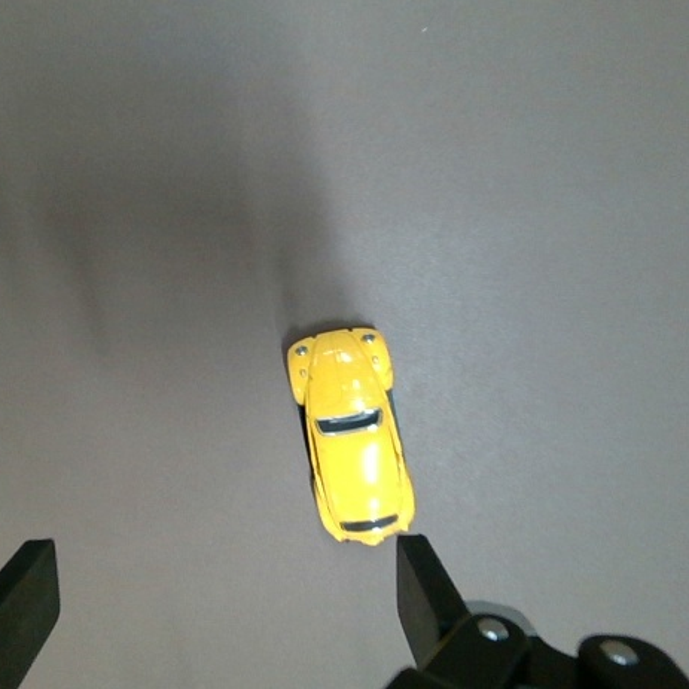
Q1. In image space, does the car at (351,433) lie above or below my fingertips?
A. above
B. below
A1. A

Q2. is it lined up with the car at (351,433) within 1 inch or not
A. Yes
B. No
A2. B

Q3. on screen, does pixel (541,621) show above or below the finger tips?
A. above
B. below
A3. B

